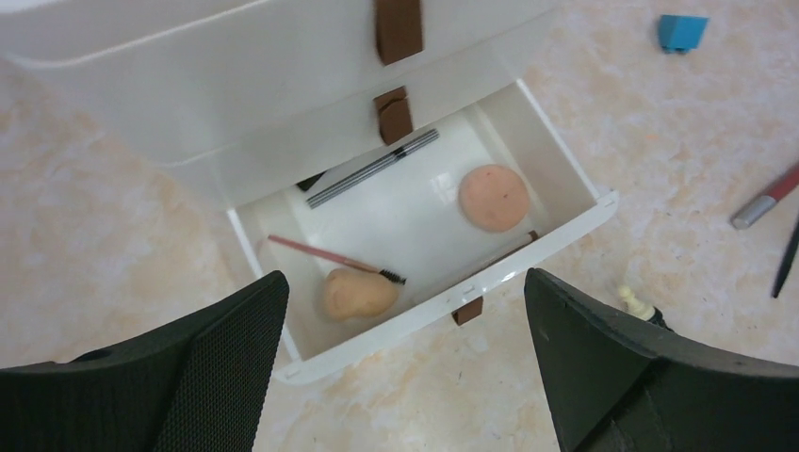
<question>Would the gripper be described as being to the right of the blue block at (x=682, y=30)?
A. Yes
B. No</question>
<answer>B.</answer>
<question>Given the location of the blue block at (x=682, y=30), what camera-frame translation (left/right, up/down, forward/back) would bring the thin pink brush at (x=325, y=255) to it?
A. 34.7 cm right, then 22.3 cm up, then 7.4 cm forward
B. 34.7 cm left, then 22.3 cm down, then 7.4 cm forward
C. 34.7 cm left, then 22.3 cm up, then 7.4 cm forward
D. 34.7 cm right, then 22.3 cm down, then 7.4 cm forward</question>
<answer>A.</answer>
<question>To line up with the gripper, should the grey pencil at (x=372, y=169) travel right or left across the picture?
A. right
B. left</question>
<answer>A.</answer>
<question>The grey pencil at (x=372, y=169) won't move. To reach it, does the thin pink brush at (x=325, y=255) go up or down in the image?
A. up
B. down</question>
<answer>A.</answer>
